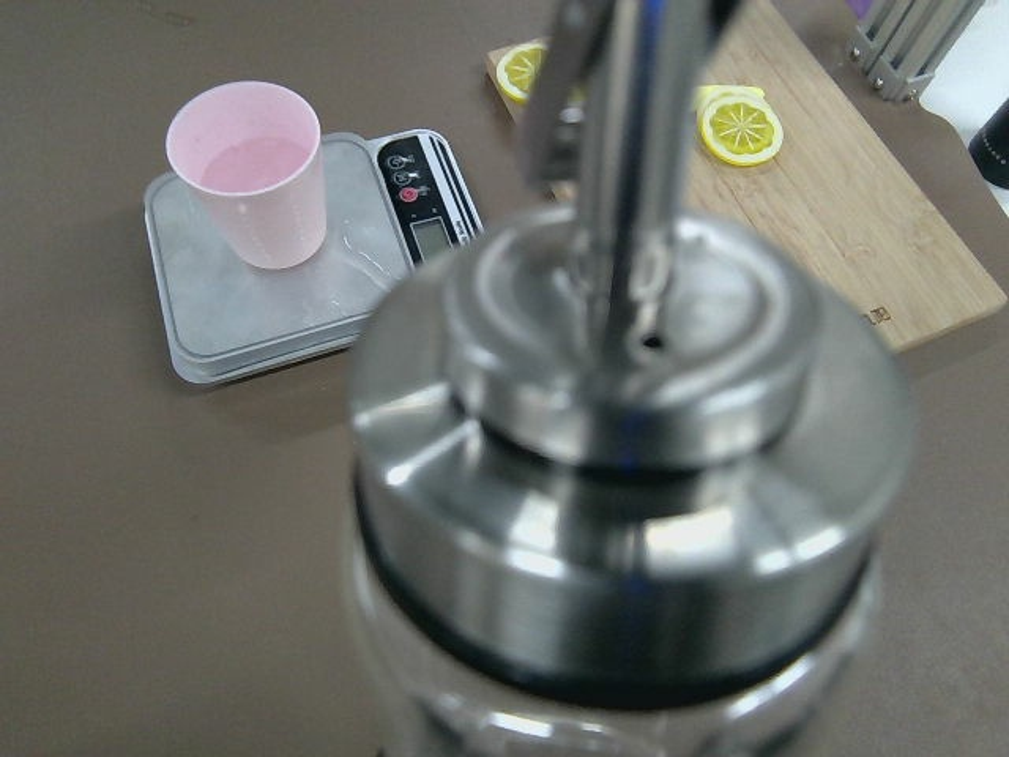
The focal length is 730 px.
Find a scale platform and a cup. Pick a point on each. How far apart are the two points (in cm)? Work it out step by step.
Scale platform: pixel (240, 319), depth ≈ 42.4 cm
Cup: pixel (243, 141), depth ≈ 41.3 cm
Offset across the image ≈ 10.0 cm
Depth offset = 42.4 − 41.3 = 1.1 cm
Distance = √(offset across the image² + depth offset²) = √(10.0² + 1.1²) = 10.1 cm
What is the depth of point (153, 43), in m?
0.563
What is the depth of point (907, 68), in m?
0.540
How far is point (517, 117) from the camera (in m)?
0.535
